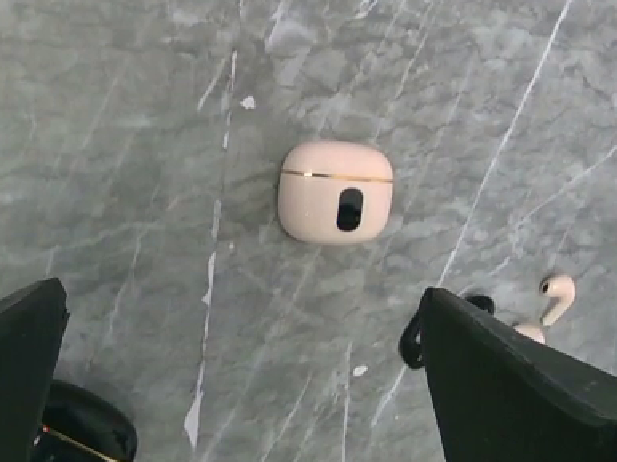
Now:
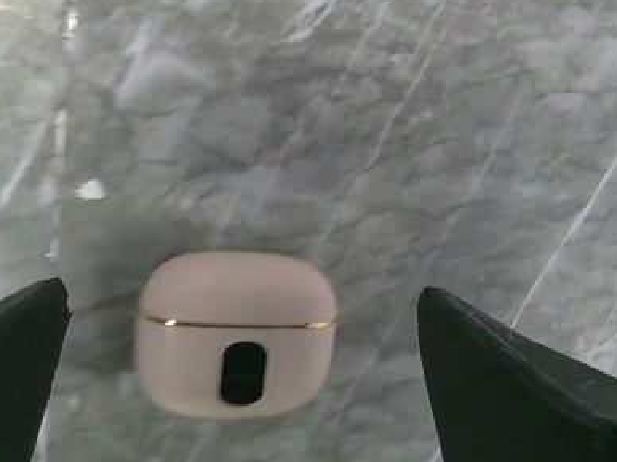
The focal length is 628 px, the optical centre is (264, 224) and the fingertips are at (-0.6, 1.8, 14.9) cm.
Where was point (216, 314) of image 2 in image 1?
[335, 169]
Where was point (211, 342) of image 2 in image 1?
[333, 187]
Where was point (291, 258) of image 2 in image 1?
[365, 146]
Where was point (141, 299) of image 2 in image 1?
[284, 166]
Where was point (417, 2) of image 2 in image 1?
[420, 0]
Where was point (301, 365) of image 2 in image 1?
[378, 208]
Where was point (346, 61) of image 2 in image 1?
[384, 32]
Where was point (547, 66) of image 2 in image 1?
[485, 42]
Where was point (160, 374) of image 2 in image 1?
[300, 211]
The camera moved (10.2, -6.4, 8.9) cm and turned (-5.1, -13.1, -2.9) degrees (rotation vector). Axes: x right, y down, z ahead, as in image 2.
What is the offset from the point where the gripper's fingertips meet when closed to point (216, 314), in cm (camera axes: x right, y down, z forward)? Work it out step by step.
Same point in image 1: (335, 169)
Lens distortion: small
Without the rotation = (335, 169) rotated by (5.1, 13.1, 2.9) degrees = (493, 115)
Shift in x = 493 - 216 = 277 px
Pixels from centre = 493 - 264 = 229 px
Depth = (focal length * move right - pixels from centre * move ahead) / shift = (628 * 10.2 - 229 * 8.9) / 277 = (6405.6 - 2038.1) / 277 = 4367.5 / 277 = 15.8 cm
Right of the camera = (x - centre x) * depth / focal length = (216 - 264) * 15.8 / 628 = -1.2 cm
Down from the camera = (y - centre y) * depth / focal length = (314 - 224) * 15.8 / 628 = 2.3 cm
From the fingertips = (right, down, depth) - fingertips = (-1.2, 2.3, 15.8) - (-0.6, 1.8, 14.9) = (-0.6, 0.5, 0.9) cm
Between the fingers? yes
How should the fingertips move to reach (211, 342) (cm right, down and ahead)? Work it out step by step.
Same point in image 1: (333, 187)
Lens distortion: small
Without the rotation = (333, 187) rotated by (5.1, 13.1, 2.9) degrees = (490, 134)
Shift in x = 490 - 211 = 279 px
Pixels from centre = 490 - 264 = 226 px
Depth = (focal length * move right - pixels from centre * move ahead) / shift = (628 * 10.2 - 226 * 8.9) / 279 = (6405.6 - 2011.4) / 279 = 4394.2 / 279 = 15.7 cm
Right of the camera = (x - centre x) * depth / focal length = (211 - 264) * 15.7 / 628 = -1.3 cm
Down from the camera = (y - centre y) * depth / focal length = (342 - 224) * 15.7 / 628 = 2.9 cm
From the fingertips = (right, down, depth) - fingertips = (-1.3, 2.9, 15.7) - (-0.6, 1.8, 14.9) = (-0.7, 1.1, 0.8) cm
Between the fingers? maybe
